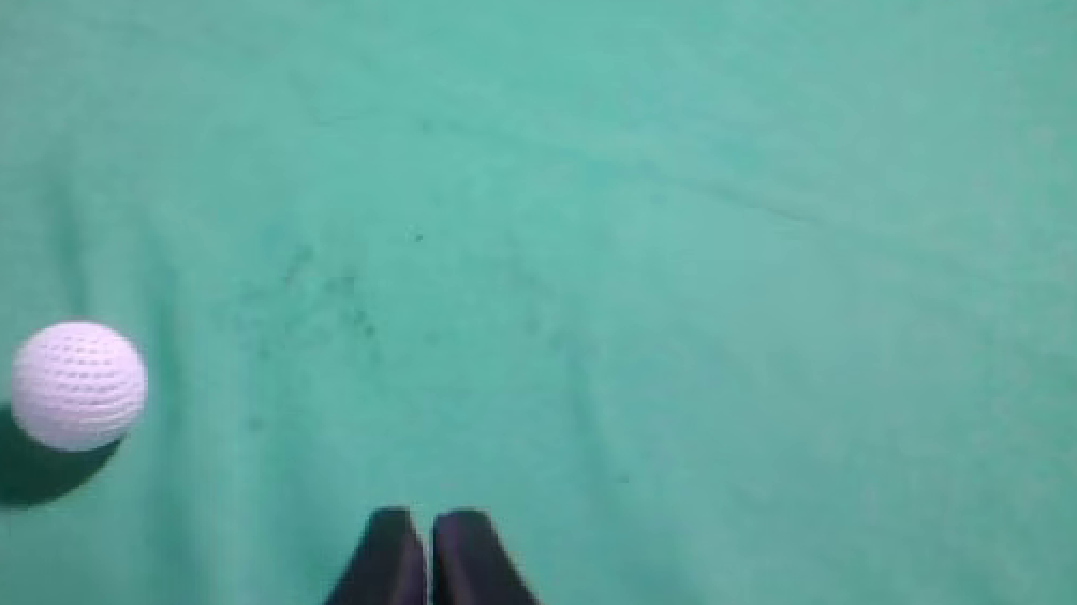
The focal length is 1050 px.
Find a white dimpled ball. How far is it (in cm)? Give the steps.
Position in the image: (76, 374)
Edges: (11, 387), (146, 387)
Apparent size = 146 - 11 = 135 px
True size ≈ 3.8 cm
Distance = focal length × true size / apparent size = 1050 × 3.8 / 135 = 29.6 cm
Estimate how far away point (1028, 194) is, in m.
0.396
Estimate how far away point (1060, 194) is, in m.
0.396
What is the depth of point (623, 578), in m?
0.311
